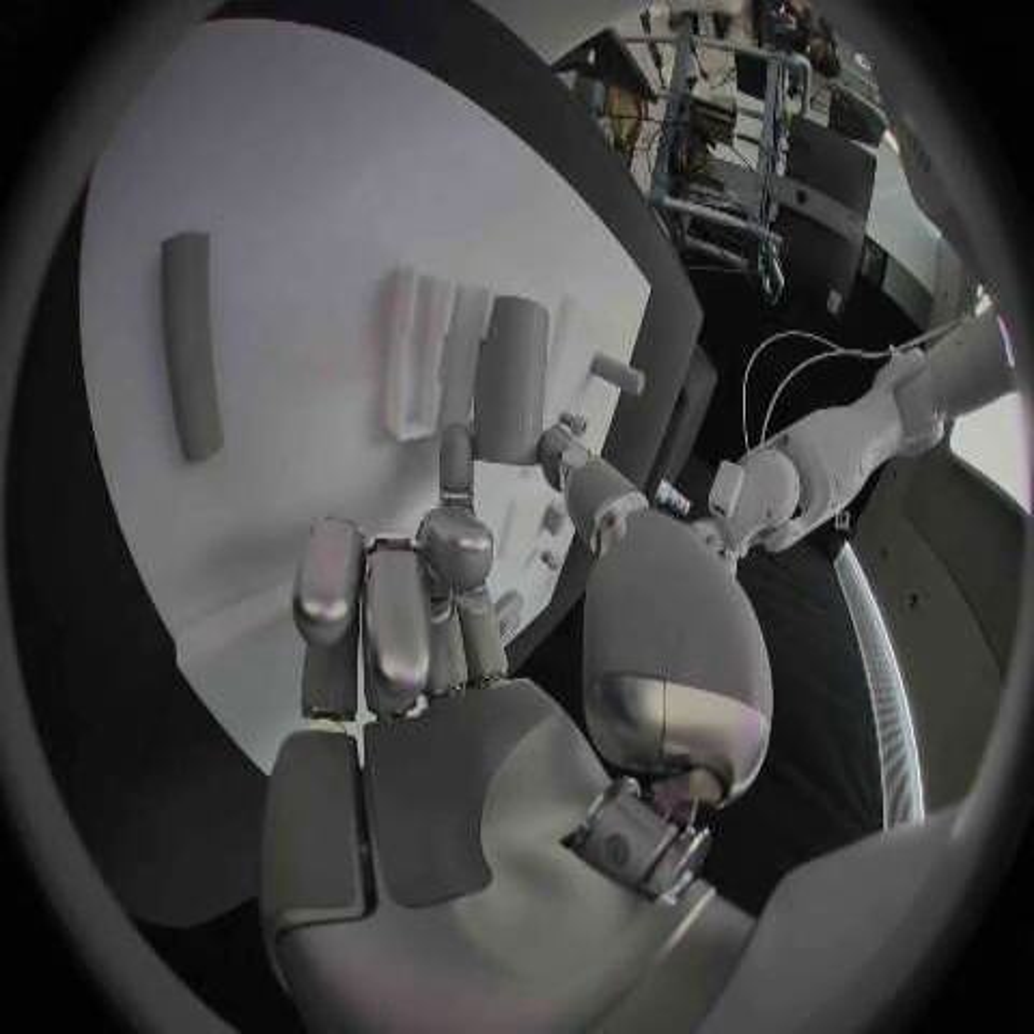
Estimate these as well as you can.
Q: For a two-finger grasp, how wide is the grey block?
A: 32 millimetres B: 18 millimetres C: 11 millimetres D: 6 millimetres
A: A
